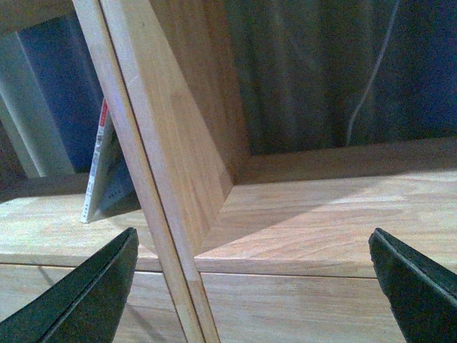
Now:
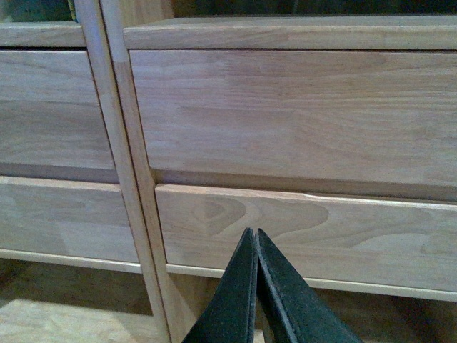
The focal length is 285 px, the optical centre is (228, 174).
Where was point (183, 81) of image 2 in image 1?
[252, 297]
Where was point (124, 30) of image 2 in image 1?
[195, 259]
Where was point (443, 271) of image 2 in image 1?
out of view
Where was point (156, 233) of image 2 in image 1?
out of view
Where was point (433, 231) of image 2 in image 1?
out of view
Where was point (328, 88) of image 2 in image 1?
hidden
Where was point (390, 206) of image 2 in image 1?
out of view
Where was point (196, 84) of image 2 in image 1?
[266, 300]
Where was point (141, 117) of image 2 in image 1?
[214, 320]
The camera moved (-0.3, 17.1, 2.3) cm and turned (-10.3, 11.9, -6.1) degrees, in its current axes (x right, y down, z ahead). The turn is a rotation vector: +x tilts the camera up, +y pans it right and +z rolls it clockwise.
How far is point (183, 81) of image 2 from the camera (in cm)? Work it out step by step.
Match in image 1: (252, 297)
Lens distortion: small
Without the rotation = (252, 297) rotated by (10.3, -11.9, 6.1) degrees = (183, 239)
Parallax in y = 239 − 81 = 158 px
Pixels from centre = 239 − 174 = 65 px
Depth = (focal length × move down − pixels from centre × move ahead) / parallax = (285 × 17.1 − 65 × 2.3) / 158 = (4873.5 − 149.5) / 158 = 4724 / 158 = 29.9 cm
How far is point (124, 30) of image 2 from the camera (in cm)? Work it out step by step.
Match in image 1: (195, 259)
Lens distortion: small
Without the rotation = (195, 259) rotated by (10.3, -11.9, 6.1) degrees = (129, 201)
Parallax in y = 201 − 30 = 171 px
Pixels from centre = 201 − 174 = 27 px
Depth = (focal length × move down − pixels from centre × move ahead) / parallax = (285 × 17.1 − 27 × 2.3) / 171 = (4873.5 − 62.1) / 171 = 4811.4 / 171 = 28.1 cm
